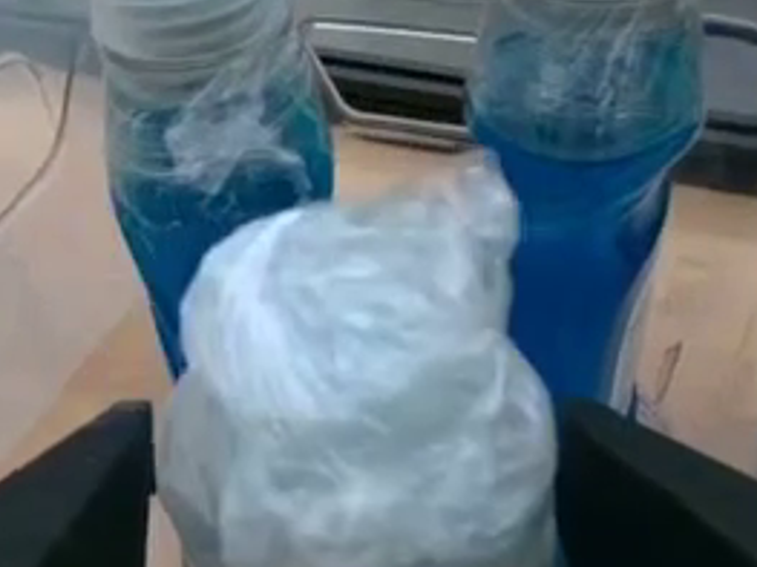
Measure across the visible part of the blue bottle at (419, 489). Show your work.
Physical size ≈ 3.8 cm
Edges: (174, 529), (557, 468)
Apparent size = √((557 − 174)² + (529 − 468)²) = 388 px
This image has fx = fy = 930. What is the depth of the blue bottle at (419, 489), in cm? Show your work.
Distance from the camera = focal length × physical size ÷ apparent size = 930 × 3.8 ÷ 388 = 9.1 cm
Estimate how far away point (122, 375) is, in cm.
29.0
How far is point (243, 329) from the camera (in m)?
0.09
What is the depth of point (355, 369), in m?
0.09
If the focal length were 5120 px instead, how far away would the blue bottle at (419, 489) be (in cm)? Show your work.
Distance from the camera = focal length × physical size ÷ apparent size = 5120 × 3.8 ÷ 388 = 50.1 cm
